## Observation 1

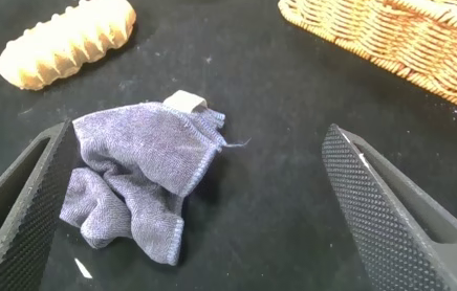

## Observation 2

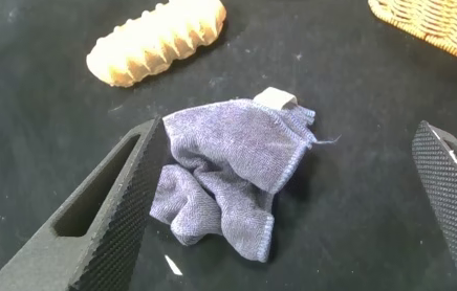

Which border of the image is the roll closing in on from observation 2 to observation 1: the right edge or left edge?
left edge

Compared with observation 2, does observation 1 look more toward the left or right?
right

